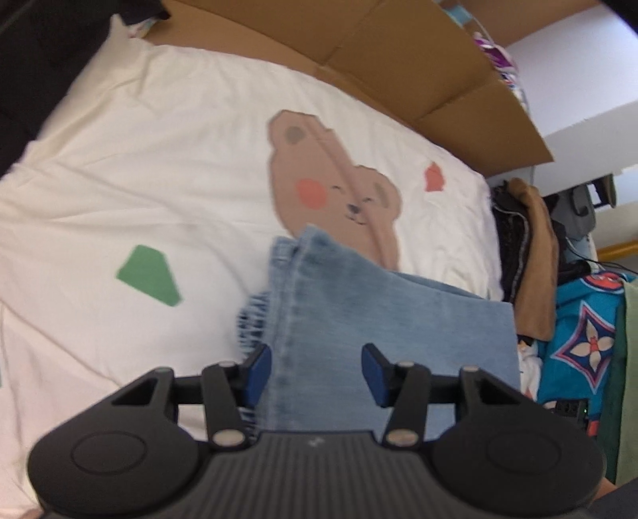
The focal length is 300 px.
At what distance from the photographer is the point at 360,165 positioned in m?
0.34

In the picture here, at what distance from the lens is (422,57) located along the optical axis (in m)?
0.33

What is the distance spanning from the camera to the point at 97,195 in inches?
6.87

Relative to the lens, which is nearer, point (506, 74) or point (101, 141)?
point (101, 141)

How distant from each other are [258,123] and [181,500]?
30.9cm

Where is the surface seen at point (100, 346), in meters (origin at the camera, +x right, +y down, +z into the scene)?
(-0.155, 0.048, 0.167)

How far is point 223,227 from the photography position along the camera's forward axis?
237mm

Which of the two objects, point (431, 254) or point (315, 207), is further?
point (431, 254)

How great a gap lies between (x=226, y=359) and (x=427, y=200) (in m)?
0.36

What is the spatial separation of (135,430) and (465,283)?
0.46 meters

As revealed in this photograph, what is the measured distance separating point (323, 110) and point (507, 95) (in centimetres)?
30.3

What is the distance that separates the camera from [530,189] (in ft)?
1.48

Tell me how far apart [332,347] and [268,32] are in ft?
1.48

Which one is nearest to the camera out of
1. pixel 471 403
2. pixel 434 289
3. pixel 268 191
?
pixel 471 403

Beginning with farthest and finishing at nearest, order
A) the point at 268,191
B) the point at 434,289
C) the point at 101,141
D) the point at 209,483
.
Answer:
the point at 434,289, the point at 268,191, the point at 101,141, the point at 209,483

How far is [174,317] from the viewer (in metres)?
0.20

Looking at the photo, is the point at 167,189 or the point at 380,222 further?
the point at 380,222

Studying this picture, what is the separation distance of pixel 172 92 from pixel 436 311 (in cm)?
38.0

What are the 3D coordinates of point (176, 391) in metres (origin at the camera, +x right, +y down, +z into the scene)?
(-0.046, 0.037, 0.085)

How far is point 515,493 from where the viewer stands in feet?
0.11

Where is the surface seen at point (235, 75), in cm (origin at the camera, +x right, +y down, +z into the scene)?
(-8.8, -22.5, 26.0)

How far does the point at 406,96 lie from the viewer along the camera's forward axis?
1.353 ft

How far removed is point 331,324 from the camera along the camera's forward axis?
23.4 cm
